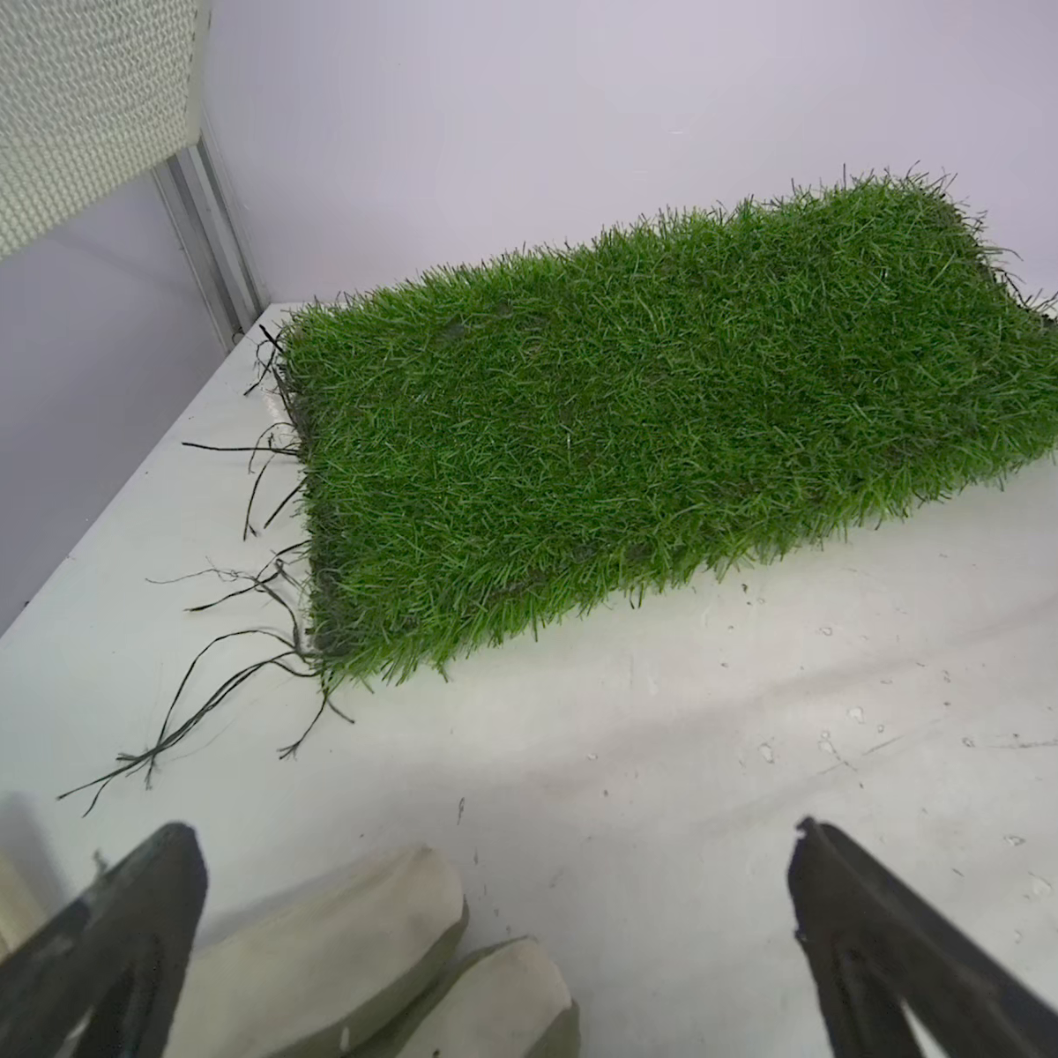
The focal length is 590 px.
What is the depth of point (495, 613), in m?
0.21
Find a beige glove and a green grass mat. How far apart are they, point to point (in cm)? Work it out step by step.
Beige glove: at (315, 945), depth ~ 13.9 cm
Green grass mat: at (637, 429), depth ~ 24.8 cm
Gap in the image plane ~ 16.2 cm
Depth gap = 24.8 - 13.9 = 10.9 cm
Total distance = sqrt(gap in the image plane**2 + depth gap**2) = sqrt(16.2**2 + 10.9**2) = 19.5 cm
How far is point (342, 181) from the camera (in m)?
0.43
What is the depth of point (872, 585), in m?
0.23
